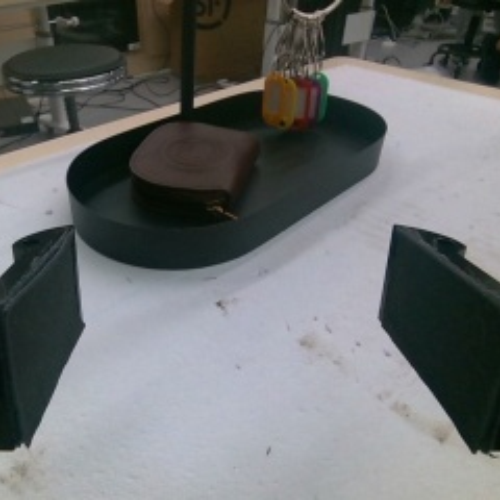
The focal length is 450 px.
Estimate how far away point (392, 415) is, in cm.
19.8
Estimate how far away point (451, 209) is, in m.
0.33
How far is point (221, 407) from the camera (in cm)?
20.1
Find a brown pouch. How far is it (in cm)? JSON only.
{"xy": [192, 161], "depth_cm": 33.4}
